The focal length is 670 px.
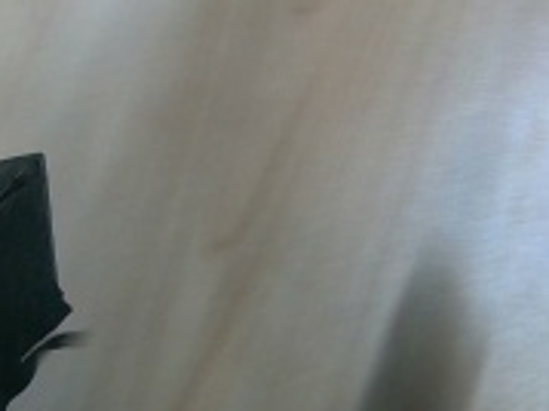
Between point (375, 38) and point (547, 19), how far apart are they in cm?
4.2

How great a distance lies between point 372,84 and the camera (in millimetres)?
153

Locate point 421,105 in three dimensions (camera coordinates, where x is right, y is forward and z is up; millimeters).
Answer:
(34, 152, 23)

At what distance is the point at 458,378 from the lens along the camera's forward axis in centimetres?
13.8

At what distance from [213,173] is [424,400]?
6.5 centimetres

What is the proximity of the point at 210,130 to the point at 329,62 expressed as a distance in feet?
0.105

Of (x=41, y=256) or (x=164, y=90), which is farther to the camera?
(x=164, y=90)

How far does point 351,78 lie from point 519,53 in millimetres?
41

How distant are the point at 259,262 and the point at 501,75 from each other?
0.071 metres

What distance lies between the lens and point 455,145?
5.89 inches

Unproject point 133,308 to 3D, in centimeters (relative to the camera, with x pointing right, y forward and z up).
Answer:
(-3.0, 14.1, -2.1)

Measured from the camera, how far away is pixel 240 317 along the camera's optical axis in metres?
0.141

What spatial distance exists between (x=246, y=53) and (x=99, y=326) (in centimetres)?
6.9

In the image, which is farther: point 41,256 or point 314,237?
point 314,237

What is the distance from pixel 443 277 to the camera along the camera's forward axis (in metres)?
0.143

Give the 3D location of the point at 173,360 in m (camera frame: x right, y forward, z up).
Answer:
(-0.021, 0.139, -0.032)

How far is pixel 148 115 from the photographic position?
15.1 cm

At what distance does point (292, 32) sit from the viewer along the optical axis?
0.155 metres

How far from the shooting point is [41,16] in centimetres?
15.6

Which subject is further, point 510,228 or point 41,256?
point 510,228

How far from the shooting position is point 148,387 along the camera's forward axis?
0.453ft
